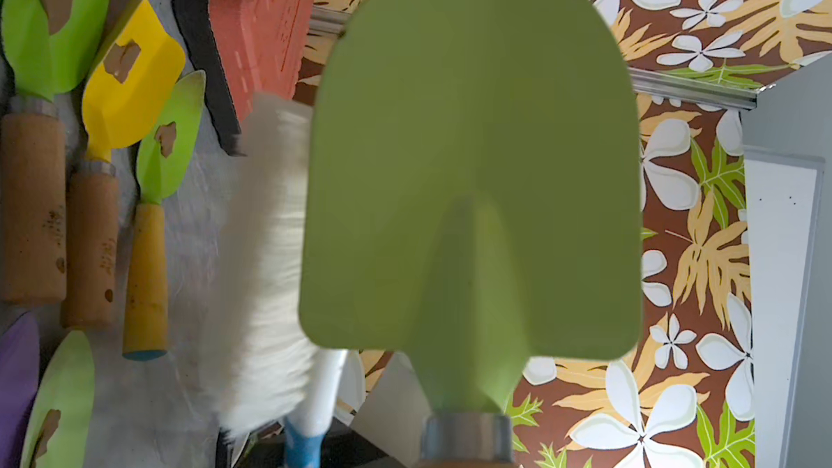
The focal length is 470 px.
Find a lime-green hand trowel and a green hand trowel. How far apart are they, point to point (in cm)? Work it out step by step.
Lime-green hand trowel: at (169, 144), depth ≈ 36.6 cm
Green hand trowel: at (486, 275), depth ≈ 9.5 cm
Gap across the image ≈ 24.7 cm
Depth gap = 36.6 - 9.5 = 27.1 cm
Distance = sqrt(gap across the image^2 + depth gap^2) = sqrt(24.7^2 + 27.1^2) = 36.7 cm
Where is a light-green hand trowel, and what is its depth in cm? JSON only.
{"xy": [63, 406], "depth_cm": 27.0}
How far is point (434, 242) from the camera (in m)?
0.099
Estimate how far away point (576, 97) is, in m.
0.104
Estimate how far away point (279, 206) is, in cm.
11.0
